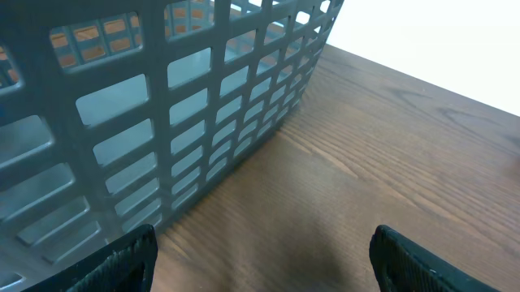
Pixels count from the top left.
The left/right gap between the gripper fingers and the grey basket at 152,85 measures 0.044 meters to the left.
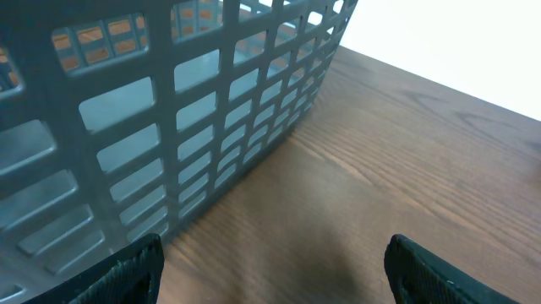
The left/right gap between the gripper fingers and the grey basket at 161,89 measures 0.043 meters to the left.
